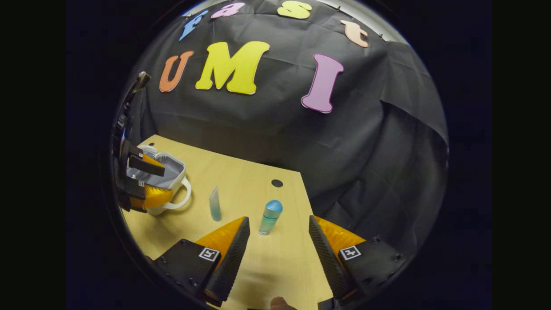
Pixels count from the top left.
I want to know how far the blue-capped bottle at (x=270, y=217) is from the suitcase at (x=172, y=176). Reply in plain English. From the blue-capped bottle at (x=270, y=217) to the suitcase at (x=172, y=176) it is 40.6 centimetres.
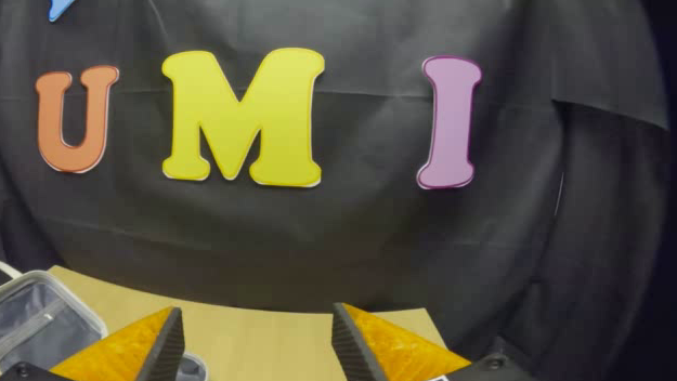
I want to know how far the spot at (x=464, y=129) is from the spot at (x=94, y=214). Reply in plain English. From the spot at (x=464, y=129) to the spot at (x=94, y=214) it is 95.1 centimetres.
